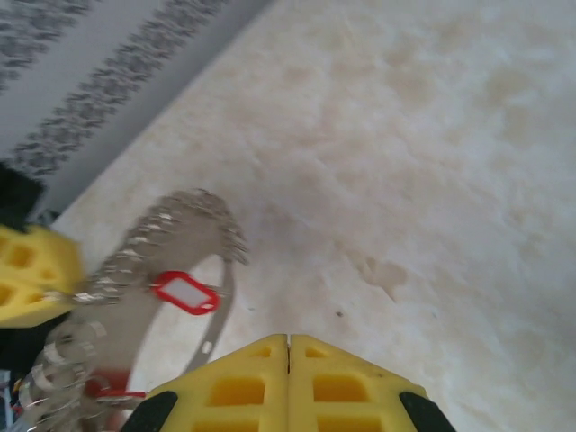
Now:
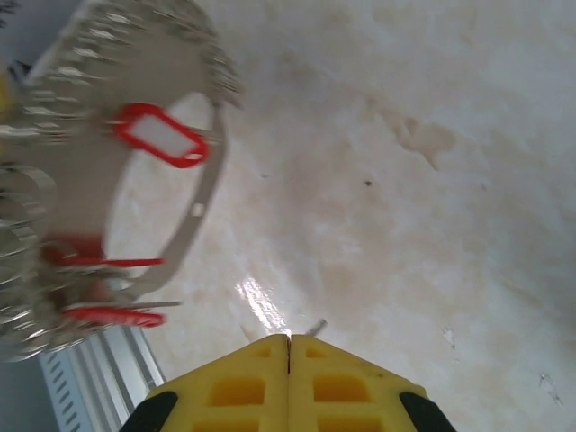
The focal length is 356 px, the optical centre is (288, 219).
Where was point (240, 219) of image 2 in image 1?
[229, 349]
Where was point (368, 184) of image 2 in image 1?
[339, 314]
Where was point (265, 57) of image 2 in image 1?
[253, 208]
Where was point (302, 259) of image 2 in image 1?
hidden
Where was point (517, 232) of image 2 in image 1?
[467, 355]
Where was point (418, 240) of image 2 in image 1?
[384, 366]
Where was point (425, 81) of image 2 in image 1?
[379, 228]
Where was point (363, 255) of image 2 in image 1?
hidden
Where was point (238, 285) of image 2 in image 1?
hidden
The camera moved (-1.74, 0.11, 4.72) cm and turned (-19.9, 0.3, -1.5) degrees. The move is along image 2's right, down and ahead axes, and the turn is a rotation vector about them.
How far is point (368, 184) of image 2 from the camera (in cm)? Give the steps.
Same point in image 1: (339, 314)
Lens distortion: small
With the camera's turn undone = (339, 314) rotated by (19.9, -0.3, 1.5) degrees = (335, 189)
Parallax in x = 335 - 368 = -33 px
Pixels from centre = 335 - 288 = 47 px
Depth = (focal length * move right - pixels from centre * move ahead) / parallax = (356 * (-1.74) - 47 * 4.72) / (-33) = (-619.44 - 221.84) / (-33) = -841.28 / (-33) = 25.5 cm
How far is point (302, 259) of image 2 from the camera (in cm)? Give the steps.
Same point in image 1: hidden, so can't triangulate
Depth ≈ 26.4 cm
